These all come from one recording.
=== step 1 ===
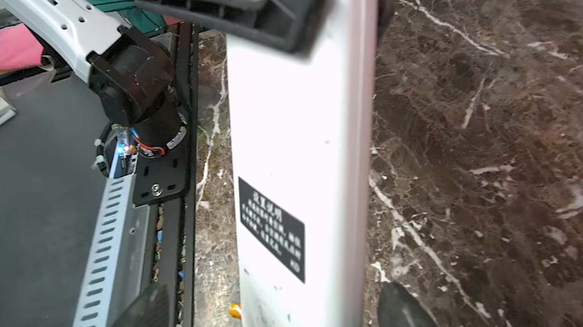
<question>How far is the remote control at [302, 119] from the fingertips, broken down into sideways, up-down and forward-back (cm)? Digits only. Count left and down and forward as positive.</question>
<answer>-0.9, -5.2, 0.9</answer>
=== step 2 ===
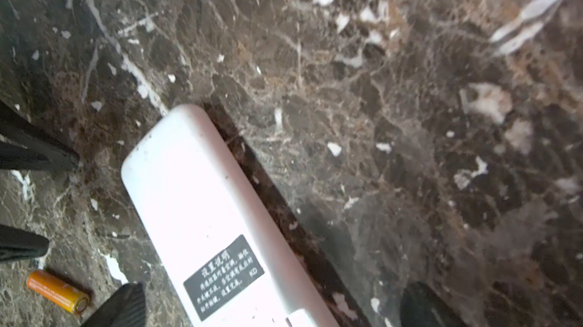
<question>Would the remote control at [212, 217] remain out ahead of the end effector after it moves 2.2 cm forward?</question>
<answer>yep</answer>
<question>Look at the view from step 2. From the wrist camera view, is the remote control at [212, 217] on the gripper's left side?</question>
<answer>yep</answer>
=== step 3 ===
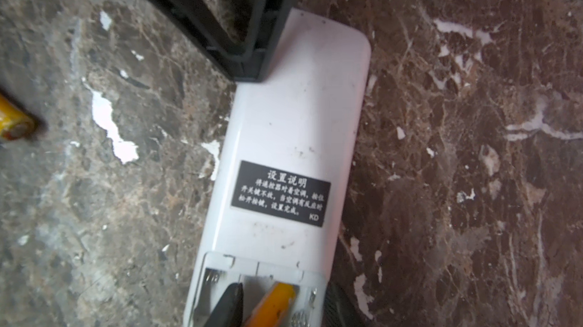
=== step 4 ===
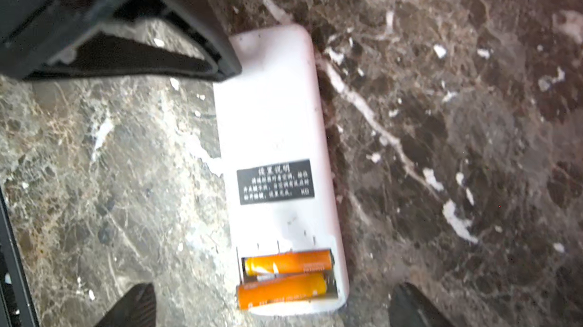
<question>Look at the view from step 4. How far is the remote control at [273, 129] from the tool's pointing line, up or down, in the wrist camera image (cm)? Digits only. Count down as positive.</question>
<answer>-1.2</answer>
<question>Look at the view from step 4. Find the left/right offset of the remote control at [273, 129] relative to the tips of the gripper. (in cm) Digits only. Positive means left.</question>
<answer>-0.4</answer>
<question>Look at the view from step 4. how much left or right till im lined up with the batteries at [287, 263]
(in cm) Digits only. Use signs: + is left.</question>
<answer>-1.0</answer>
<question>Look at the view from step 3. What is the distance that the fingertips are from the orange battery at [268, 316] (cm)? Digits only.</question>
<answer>1.1</answer>
